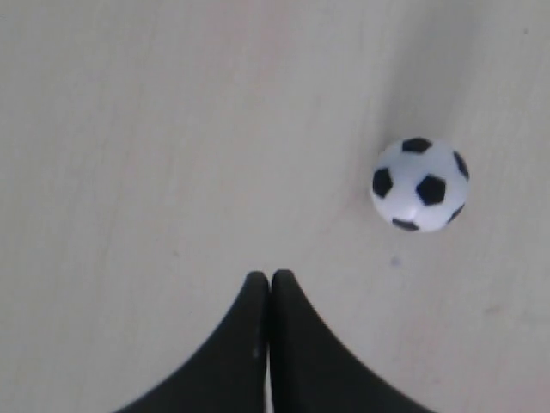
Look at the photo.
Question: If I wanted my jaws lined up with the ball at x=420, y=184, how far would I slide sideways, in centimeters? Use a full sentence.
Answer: With respect to the gripper tips, the lateral displacement of the ball at x=420, y=184 is 5.1 centimeters right.

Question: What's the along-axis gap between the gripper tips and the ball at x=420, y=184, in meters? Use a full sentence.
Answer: Only counting the approach direction, the ball at x=420, y=184 is forward of the fingertip plane by 0.036 meters.

